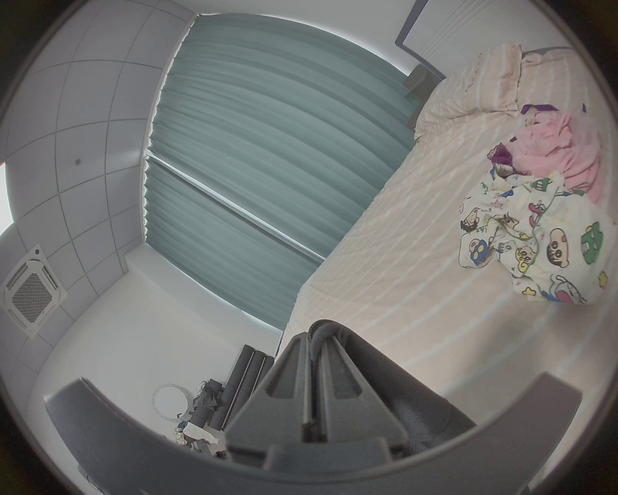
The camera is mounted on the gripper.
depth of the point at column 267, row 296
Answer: 2.17 m
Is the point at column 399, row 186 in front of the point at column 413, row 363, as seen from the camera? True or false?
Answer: false
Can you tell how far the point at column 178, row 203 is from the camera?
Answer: 1.69 m
